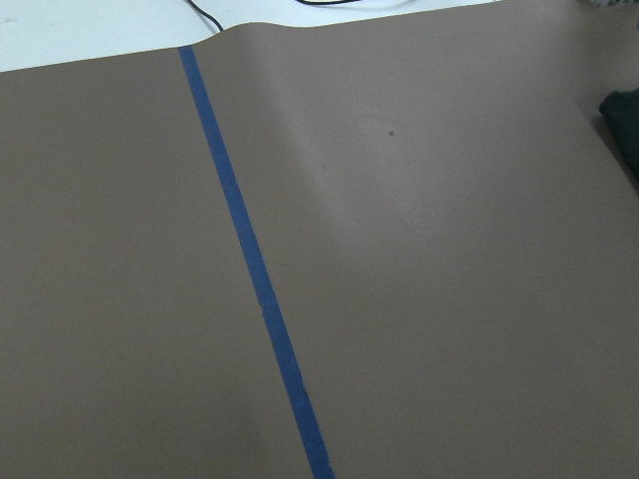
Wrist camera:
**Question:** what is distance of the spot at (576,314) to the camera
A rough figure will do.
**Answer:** 28 centimetres.

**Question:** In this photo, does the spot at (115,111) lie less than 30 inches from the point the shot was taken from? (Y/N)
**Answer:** Y.

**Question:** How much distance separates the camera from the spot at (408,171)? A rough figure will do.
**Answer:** 32 centimetres.

